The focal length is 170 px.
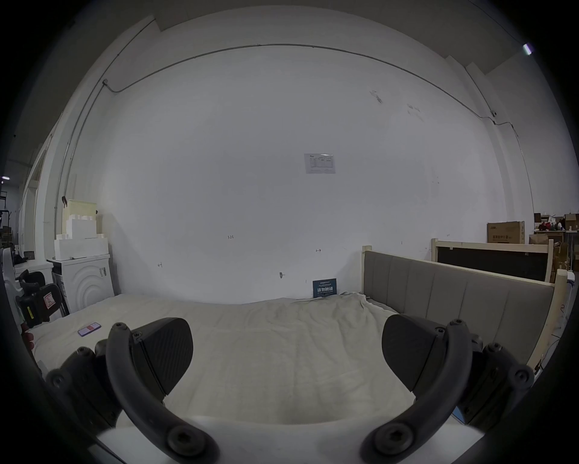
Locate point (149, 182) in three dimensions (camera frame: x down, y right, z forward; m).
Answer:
(-0.421, -1.199, 1.097)

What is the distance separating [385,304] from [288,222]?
31.81 inches

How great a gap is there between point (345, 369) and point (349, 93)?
2.007 meters

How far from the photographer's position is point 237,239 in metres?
1.159

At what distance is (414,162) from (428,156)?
28.7 centimetres

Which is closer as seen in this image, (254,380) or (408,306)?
(254,380)

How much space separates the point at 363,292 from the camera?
3.717 feet

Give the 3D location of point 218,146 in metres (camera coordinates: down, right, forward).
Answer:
(-0.665, -0.553, 1.146)

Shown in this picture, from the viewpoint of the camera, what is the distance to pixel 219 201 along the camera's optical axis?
45.25 inches

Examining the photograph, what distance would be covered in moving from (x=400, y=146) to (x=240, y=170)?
1455mm

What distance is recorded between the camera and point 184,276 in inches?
44.19

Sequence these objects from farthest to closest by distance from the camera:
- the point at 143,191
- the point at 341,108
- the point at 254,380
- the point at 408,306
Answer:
the point at 341,108, the point at 143,191, the point at 408,306, the point at 254,380

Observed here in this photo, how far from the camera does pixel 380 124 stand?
1255mm

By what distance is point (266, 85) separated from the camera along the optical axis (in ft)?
3.858

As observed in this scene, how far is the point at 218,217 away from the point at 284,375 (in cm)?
104.3

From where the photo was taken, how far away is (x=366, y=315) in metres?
0.749

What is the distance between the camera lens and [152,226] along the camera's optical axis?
3.619 feet

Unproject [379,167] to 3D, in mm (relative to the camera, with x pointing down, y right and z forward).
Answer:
(-540, 749, 1244)

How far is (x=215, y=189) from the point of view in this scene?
45.15 inches

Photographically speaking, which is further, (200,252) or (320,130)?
(320,130)

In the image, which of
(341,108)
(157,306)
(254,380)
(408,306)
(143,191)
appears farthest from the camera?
(341,108)

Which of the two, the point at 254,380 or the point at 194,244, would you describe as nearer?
the point at 254,380

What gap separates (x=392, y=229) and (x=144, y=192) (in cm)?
211.2
